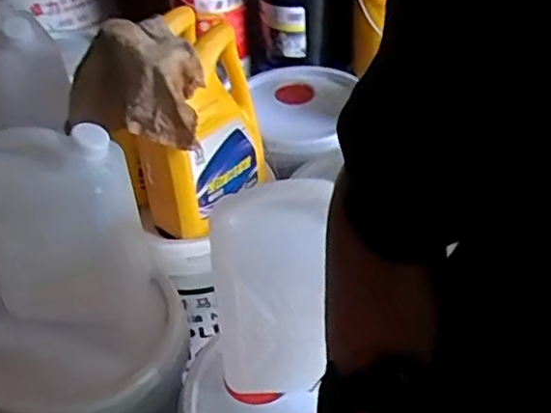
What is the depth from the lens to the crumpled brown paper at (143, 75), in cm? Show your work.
Edges: (71, 82), (204, 82)
Actual size across the view: about 18.9 cm
Size in the image = 204 - 71 = 133 px
Focal length: about 650 px
Depth = focal length * actual size / size in the image = 650 * 18.9 / 133 = 92.4 cm
